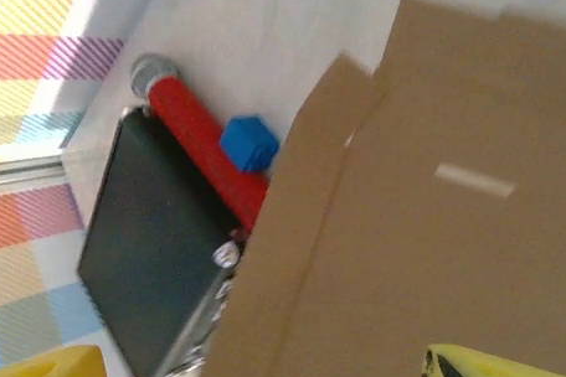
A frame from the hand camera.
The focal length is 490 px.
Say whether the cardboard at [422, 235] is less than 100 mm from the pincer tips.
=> no
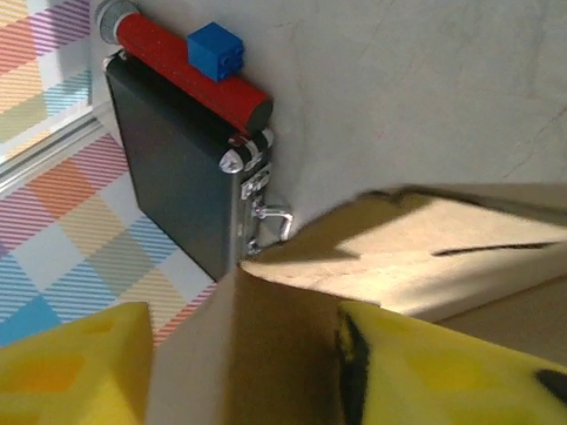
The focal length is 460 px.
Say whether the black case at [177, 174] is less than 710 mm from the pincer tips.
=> yes
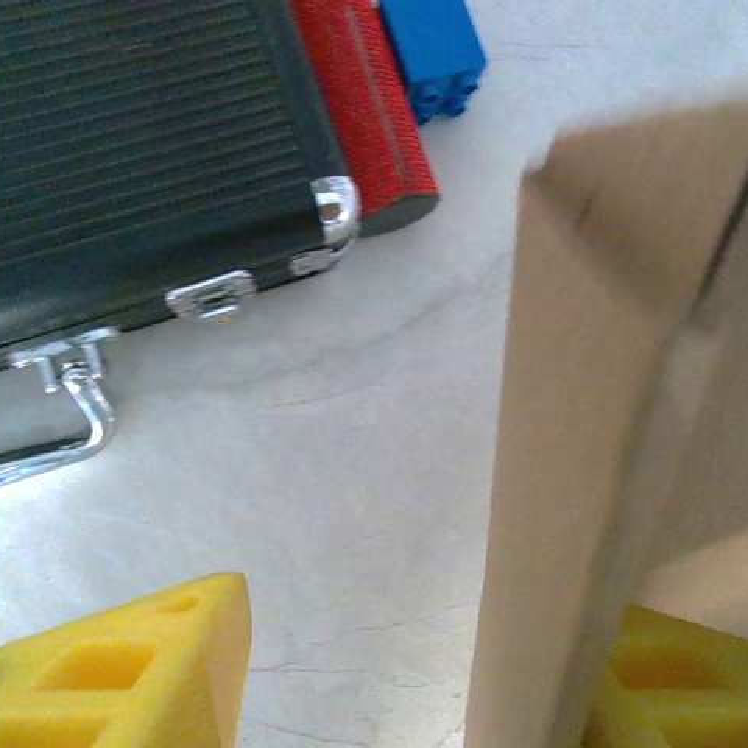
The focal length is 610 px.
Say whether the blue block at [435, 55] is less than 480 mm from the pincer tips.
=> yes
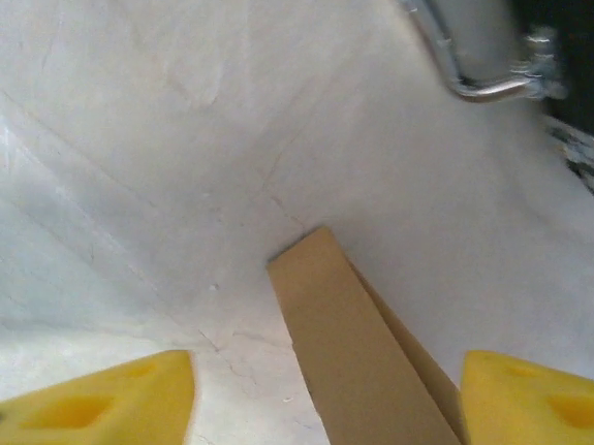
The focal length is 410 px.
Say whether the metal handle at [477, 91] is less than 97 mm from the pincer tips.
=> no
